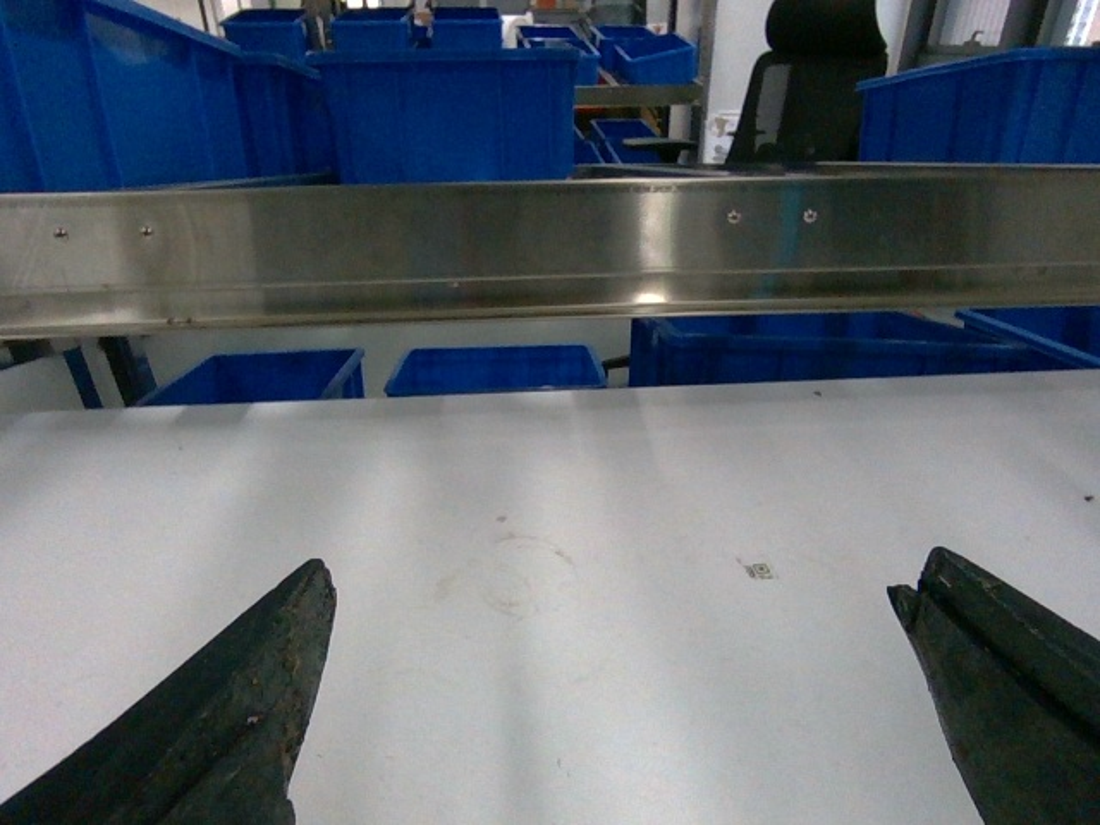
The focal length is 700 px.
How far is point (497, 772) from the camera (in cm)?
29.5
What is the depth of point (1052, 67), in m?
0.952
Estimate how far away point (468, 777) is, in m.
0.292
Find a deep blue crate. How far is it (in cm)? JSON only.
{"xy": [425, 116], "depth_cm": 91.3}
